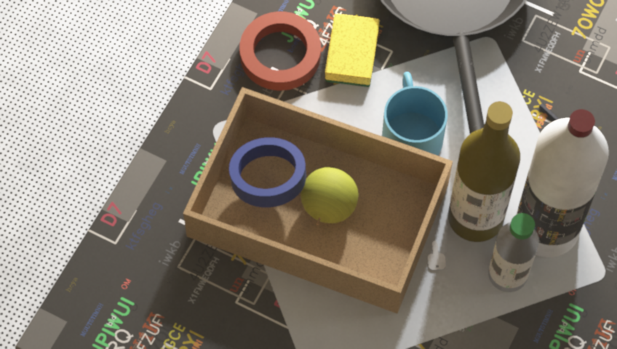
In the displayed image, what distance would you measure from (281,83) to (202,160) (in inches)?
6.08

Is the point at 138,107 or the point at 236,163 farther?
the point at 138,107

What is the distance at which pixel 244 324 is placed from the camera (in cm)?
215.5

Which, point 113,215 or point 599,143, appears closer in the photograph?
point 599,143

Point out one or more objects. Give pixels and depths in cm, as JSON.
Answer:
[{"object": "mug", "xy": [415, 117], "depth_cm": 228.2}, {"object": "sponge", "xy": [352, 50], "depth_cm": 230.3}]

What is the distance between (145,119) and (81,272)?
2.776ft

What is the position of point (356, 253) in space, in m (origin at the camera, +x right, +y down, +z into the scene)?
(0.063, 0.105, 2.195)

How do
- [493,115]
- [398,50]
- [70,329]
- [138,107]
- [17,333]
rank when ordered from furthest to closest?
[138,107]
[17,333]
[398,50]
[70,329]
[493,115]

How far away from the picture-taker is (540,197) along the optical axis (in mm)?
2057

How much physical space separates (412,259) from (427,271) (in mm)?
80

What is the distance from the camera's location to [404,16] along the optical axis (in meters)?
2.352

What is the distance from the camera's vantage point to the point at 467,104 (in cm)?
222.5

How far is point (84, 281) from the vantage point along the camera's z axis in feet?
7.154

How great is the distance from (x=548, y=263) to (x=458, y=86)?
288mm

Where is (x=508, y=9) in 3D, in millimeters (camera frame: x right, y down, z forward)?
(284, -235, 2342)

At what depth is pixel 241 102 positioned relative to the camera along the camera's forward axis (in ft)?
7.260

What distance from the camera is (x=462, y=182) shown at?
2.079 m

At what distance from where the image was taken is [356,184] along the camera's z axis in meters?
2.239
